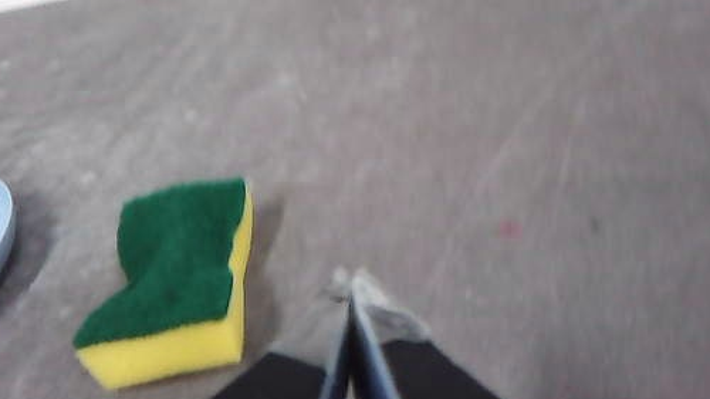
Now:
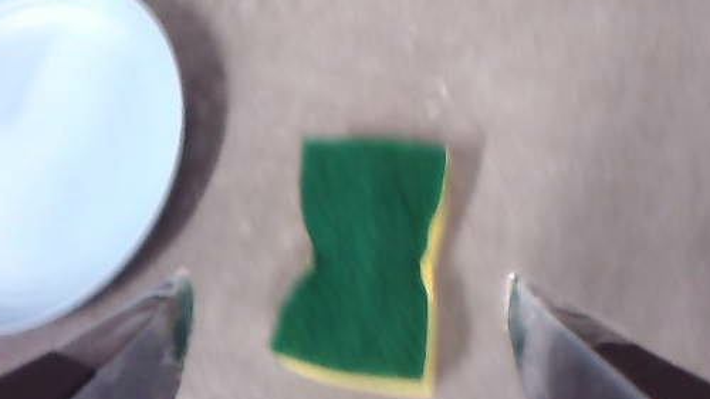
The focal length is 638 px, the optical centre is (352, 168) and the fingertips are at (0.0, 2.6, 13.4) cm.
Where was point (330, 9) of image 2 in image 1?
[157, 165]
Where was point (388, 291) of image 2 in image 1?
[193, 267]
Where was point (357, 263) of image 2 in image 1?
[165, 257]
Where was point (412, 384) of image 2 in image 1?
[213, 322]
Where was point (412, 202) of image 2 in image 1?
[215, 211]
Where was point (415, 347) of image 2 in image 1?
[217, 293]
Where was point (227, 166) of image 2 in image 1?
[53, 274]
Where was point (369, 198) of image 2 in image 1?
[179, 217]
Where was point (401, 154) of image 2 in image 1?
[207, 189]
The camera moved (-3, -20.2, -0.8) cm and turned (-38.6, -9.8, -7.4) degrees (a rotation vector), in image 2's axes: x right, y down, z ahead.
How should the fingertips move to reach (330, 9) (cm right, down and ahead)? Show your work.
Same point in image 1: (157, 165)
Lens distortion: small
With the camera's turn undone = (157, 165) rotated by (38.6, 9.8, 7.4) degrees = (273, -362)
Disparity in y = -362 − 9 = -371 px
Pixels from centre = -362 − 168 = -530 px
Depth = (focal length × move down − pixels from centre × move ahead) ÷ disparity = (638 × (-20.2) − (-530) × (-0.8)) ÷ (-371) = (-12887.6 − 424) ÷ (-371) = -13311.6 ÷ (-371) = 35.9 cm
Right of the camera = (x − centre x) × depth ÷ focal length = (330 − 352) × 35.9 ÷ 638 = -1.2 cm
Down from the camera = (y − centre y) × depth ÷ focal length = (9 − 168) × 35.9 ÷ 638 = -8.9 cm
From the fingertips = (right, down, depth) − fingertips = (-1.2, -8.9, 35.9) − (0.0, 2.6, 13.4) = (-1.2, -11.5, 22.5) cm
Between the fingers? no
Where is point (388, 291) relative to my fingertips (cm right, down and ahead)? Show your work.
Same point in image 1: (193, 267)
Lens distortion: small
With the camera's turn undone = (193, 267) rotated by (38.6, 9.8, 7.4) degrees = (313, -211)
Disparity in y = -211 − 291 = -502 px
Pixels from centre = -211 − 168 = -379 px
Depth = (focal length × move down − pixels from centre × move ahead) ÷ disparity = (638 × (-20.2) − (-379) × (-0.8)) ÷ (-502) = (-12887.6 − 303.2) ÷ (-502) = -13190.8 ÷ (-502) = 26.3 cm
Right of the camera = (x − centre x) × depth ÷ focal length = (388 − 352) × 26.3 ÷ 638 = 1.5 cm
Down from the camera = (y − centre y) × depth ÷ focal length = (291 − 168) × 26.3 ÷ 638 = 5.1 cm
From the fingertips = (right, down, depth) − fingertips = (1.5, 5.1, 26.3) − (0.0, 2.6, 13.4) = (1.5, 2.5, 12.9) cm
Between the fingers? no
